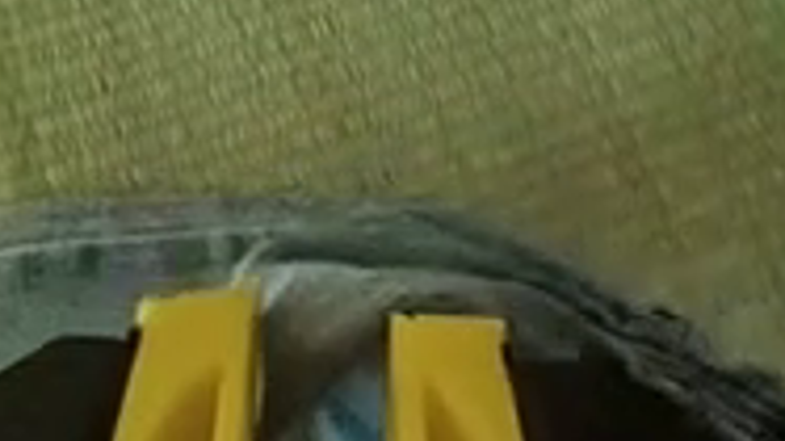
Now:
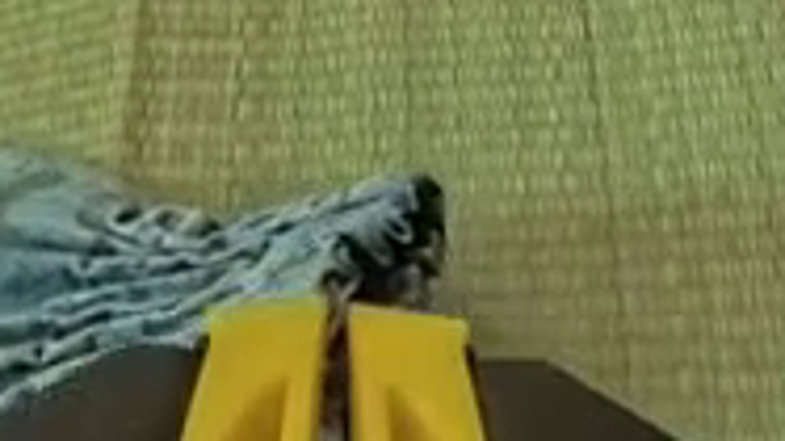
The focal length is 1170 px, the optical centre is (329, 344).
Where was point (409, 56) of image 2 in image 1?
out of view
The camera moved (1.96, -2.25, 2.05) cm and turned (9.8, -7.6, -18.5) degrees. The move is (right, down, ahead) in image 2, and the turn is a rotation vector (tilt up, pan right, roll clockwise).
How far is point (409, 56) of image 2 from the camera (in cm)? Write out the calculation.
Same point in image 1: out of view, so can't triangulate
Depth by eye ≈ 23.6 cm
